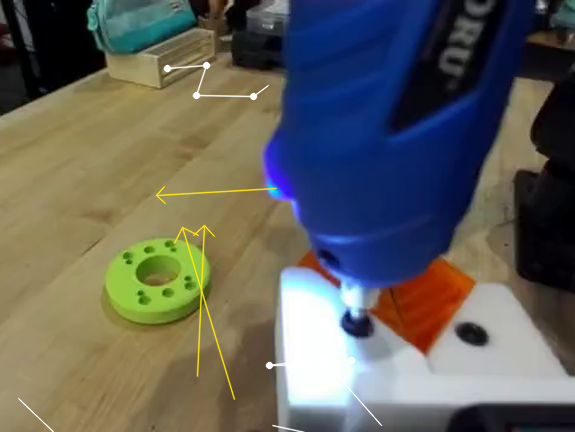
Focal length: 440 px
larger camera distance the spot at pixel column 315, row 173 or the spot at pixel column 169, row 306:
spot at pixel column 169, row 306
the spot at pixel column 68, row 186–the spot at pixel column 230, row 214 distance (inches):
7.7
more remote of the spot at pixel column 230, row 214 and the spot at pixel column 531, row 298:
spot at pixel column 230, row 214
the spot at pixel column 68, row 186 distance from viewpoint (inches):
19.3
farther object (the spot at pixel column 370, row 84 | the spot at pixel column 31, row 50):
spot at pixel column 31, row 50
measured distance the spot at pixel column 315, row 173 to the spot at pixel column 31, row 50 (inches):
114.2
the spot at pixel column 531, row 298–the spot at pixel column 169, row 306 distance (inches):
12.6
